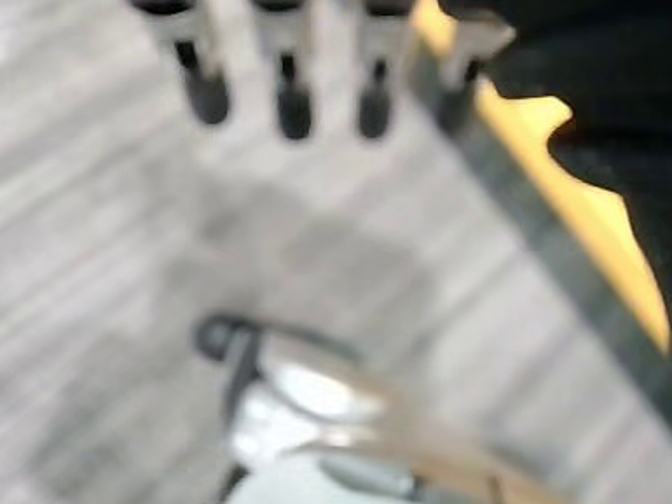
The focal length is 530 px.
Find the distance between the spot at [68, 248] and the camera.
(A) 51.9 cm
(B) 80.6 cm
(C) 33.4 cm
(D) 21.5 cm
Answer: A
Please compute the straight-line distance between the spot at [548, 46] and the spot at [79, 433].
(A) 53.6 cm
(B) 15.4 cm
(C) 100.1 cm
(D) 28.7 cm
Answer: A
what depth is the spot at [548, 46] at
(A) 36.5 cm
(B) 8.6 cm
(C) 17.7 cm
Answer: B
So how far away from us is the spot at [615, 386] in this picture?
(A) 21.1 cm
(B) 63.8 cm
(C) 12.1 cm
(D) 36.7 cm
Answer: B
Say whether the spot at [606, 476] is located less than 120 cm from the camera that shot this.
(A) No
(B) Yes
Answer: B
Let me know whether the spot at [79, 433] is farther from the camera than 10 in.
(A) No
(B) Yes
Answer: B
